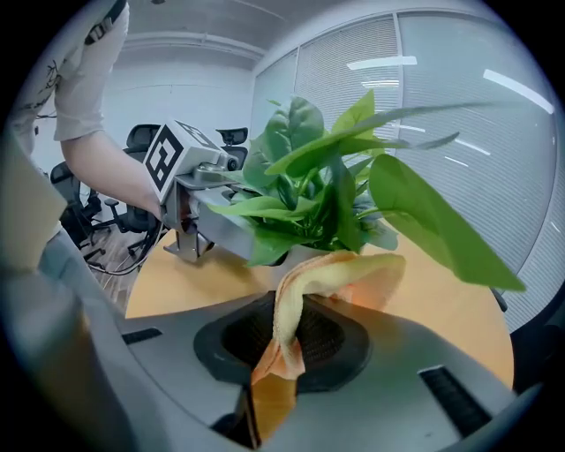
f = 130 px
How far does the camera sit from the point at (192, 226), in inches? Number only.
5.1
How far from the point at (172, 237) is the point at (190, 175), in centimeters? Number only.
19.0
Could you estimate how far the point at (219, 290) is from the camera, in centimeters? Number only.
16.1
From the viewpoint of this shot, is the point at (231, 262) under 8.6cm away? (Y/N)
N
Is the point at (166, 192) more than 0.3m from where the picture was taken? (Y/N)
N
